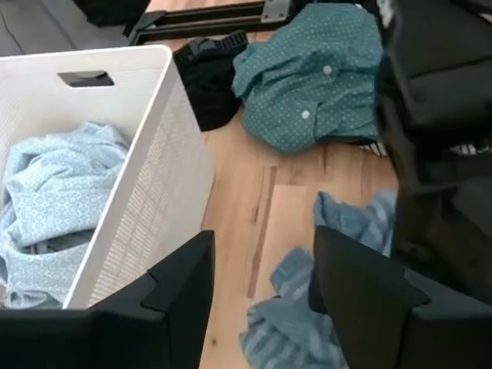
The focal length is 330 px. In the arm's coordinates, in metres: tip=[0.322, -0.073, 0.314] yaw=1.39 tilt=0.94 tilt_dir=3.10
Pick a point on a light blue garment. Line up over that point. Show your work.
Light blue garment: at (63, 169)
Spot straight below the gripper: (301, 350)
Gap right in the picture ≈ -0.257 m
Gap up in the picture ≈ 0.189 m
Picture right, in the arm's axes = (cos(yaw), sin(yaw)) = (cos(1.39), sin(1.39)) = (0.180, 0.984)
Picture up, in the arm's axes = (-sin(yaw), cos(yaw)) = (-0.984, 0.180)
Move = gap right * picture right + gap up * picture up = -0.257 * (0.180, 0.984) + 0.189 * (-0.984, 0.180) = (-0.232, -0.219) m
Goal = tip + move = (0.322, -0.073) + (-0.232, -0.219) = (0.090, -0.292) m
Length of the move = sqrt((-0.232)^2 + (-0.219)^2) = 0.319 m
Already lined up (within 0.02 m)? 0.319 >= 0.02, so no
